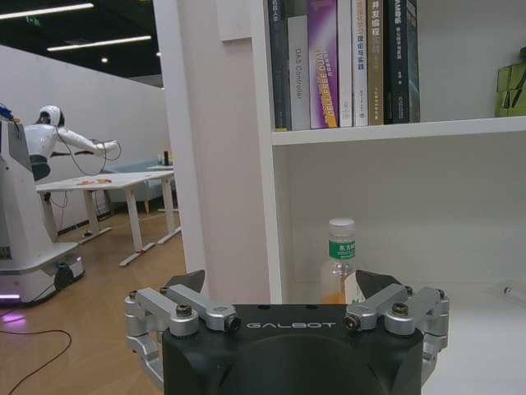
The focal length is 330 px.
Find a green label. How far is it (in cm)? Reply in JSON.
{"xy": [339, 250], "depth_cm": 50.5}
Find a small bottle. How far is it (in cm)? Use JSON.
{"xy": [339, 271], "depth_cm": 50.8}
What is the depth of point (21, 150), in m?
2.151
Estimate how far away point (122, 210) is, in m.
4.726
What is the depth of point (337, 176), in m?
0.696
